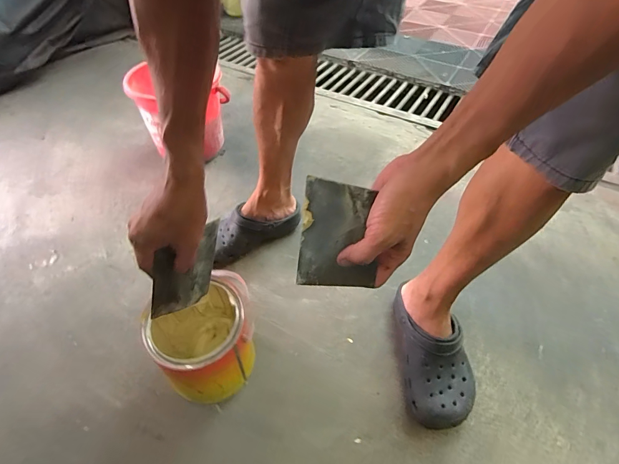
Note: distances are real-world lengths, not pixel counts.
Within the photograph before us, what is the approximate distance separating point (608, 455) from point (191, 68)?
82.1cm

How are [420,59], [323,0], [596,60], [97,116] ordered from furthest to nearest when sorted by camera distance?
[420,59] → [97,116] → [323,0] → [596,60]

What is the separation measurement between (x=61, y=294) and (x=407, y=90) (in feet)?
4.347

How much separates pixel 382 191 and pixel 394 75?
1.299m

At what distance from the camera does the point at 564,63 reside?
270 mm

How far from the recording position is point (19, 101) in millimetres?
1244

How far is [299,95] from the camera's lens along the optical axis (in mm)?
596

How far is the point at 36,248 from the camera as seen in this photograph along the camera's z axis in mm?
796

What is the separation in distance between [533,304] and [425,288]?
31.3cm

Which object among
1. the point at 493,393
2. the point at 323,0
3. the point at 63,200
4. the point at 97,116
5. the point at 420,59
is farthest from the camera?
the point at 420,59

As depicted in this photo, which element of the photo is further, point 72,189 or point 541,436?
point 72,189

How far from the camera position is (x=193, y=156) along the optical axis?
1.220 ft

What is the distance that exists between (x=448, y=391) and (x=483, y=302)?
9.78 inches

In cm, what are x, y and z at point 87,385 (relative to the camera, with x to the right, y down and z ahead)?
(-39.6, 27.3, 60.2)

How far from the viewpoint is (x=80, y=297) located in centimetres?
71.7

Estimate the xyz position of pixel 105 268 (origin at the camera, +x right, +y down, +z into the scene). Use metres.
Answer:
(-0.465, 0.082, 0.770)

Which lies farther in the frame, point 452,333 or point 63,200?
point 63,200

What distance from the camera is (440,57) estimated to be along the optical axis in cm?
153.1

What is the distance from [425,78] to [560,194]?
116.1 centimetres

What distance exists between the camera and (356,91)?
4.601 ft

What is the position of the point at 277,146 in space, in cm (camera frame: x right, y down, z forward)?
(-6.3, -16.5, 67.4)

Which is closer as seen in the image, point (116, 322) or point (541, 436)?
point (541, 436)

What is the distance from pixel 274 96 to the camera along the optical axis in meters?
0.587
